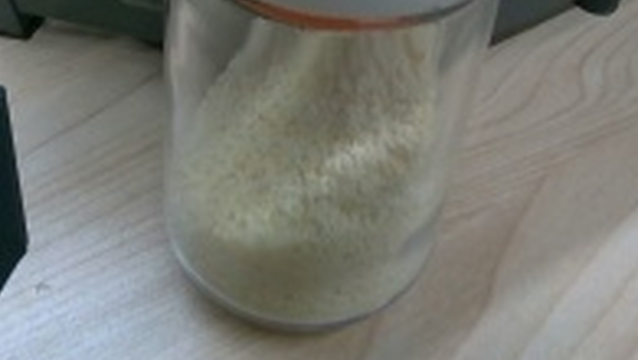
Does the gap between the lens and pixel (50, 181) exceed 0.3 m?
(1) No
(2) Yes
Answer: (1) No
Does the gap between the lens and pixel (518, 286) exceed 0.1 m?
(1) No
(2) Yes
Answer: (2) Yes
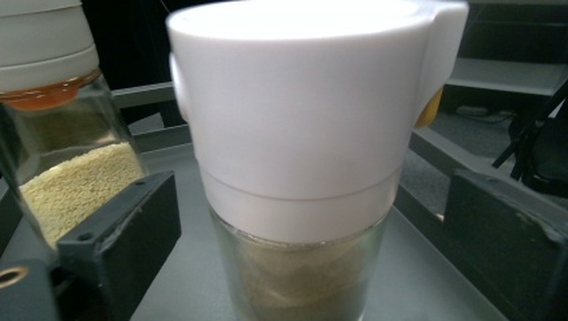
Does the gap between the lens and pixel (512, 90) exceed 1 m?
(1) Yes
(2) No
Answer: (1) Yes
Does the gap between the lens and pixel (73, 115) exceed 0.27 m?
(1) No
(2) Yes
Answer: (1) No
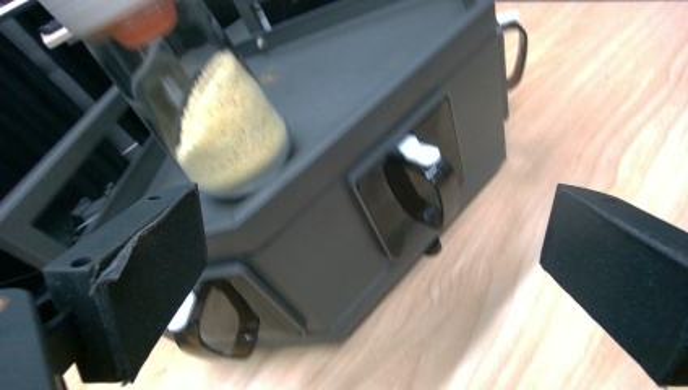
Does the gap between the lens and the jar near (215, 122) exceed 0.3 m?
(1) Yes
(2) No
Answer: (2) No
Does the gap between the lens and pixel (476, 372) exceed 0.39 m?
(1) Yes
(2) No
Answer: (2) No
